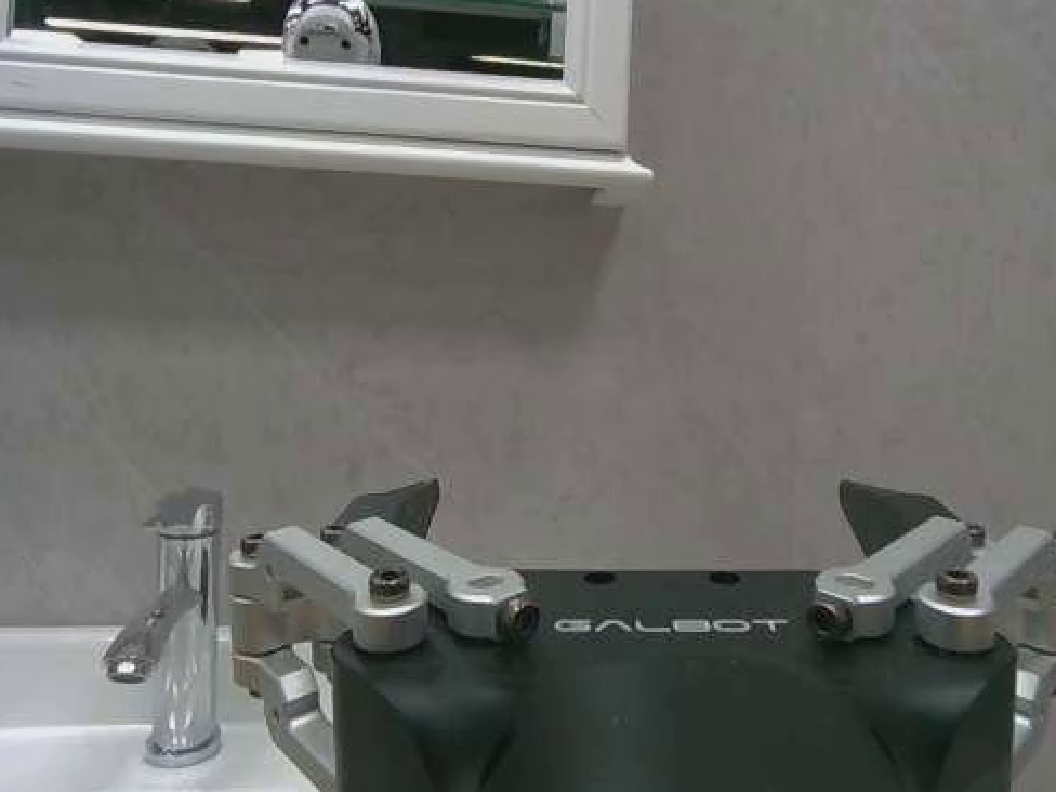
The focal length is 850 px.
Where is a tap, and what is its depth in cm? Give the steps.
Position in the image: (189, 529)
Edges: (160, 764), (163, 498)
Size in the image = sqrt((163 - 160)^2 + (764 - 498)^2) = 266 px
True size ≈ 18.8 cm
Distance from the camera = focal length * true size / size in the image = 850 * 18.8 / 266 = 60.1 cm
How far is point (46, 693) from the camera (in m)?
0.620
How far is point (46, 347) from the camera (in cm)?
65.5
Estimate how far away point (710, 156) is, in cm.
72.1
